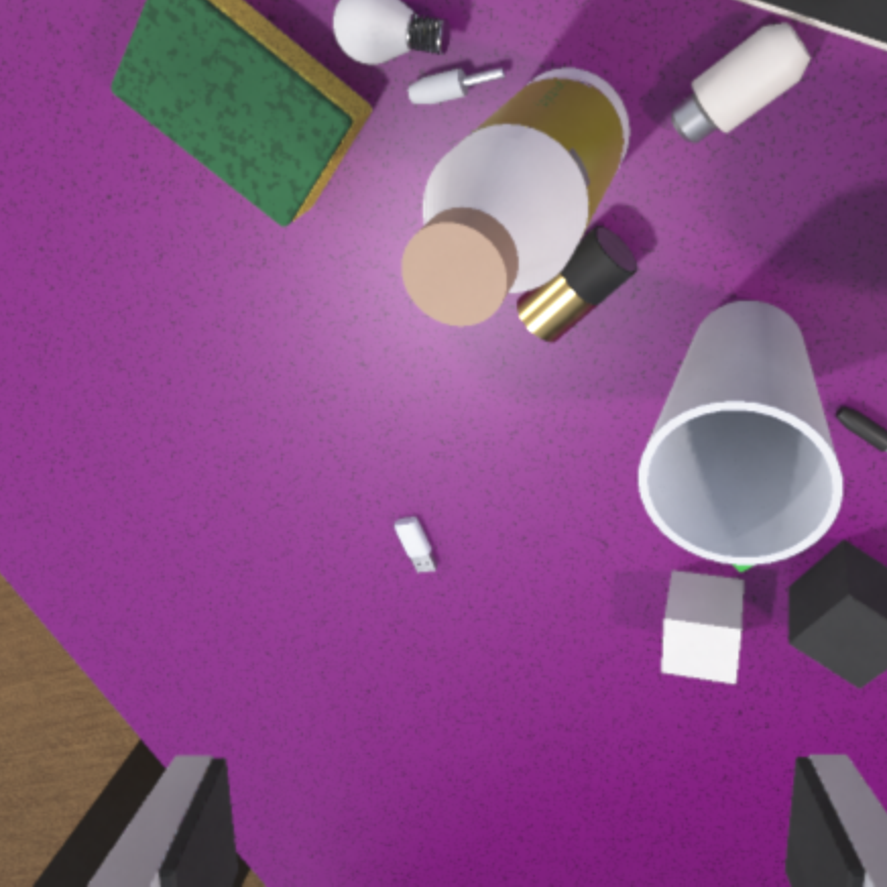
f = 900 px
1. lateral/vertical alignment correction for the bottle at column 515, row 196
Right by 2 mm, then up by 64 mm
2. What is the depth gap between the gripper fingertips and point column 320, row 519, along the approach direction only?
Approx. 390 mm
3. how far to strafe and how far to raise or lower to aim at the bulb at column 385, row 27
Left by 48 mm, then up by 121 mm
